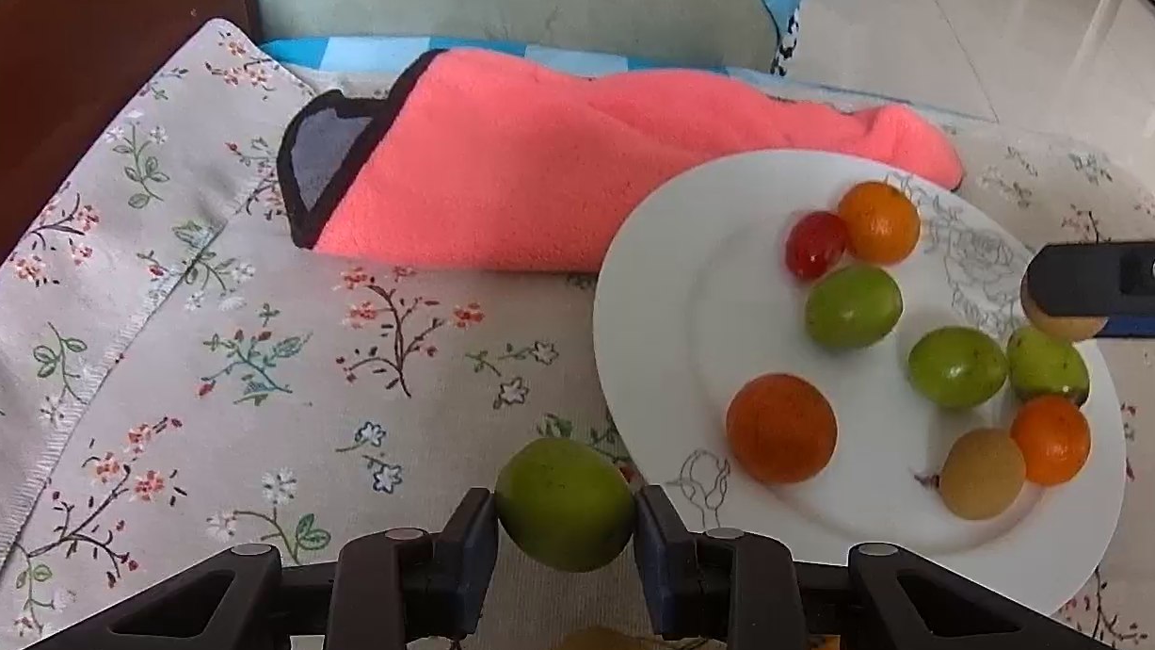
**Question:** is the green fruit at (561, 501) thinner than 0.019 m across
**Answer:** No

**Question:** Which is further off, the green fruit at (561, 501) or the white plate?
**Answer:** The white plate

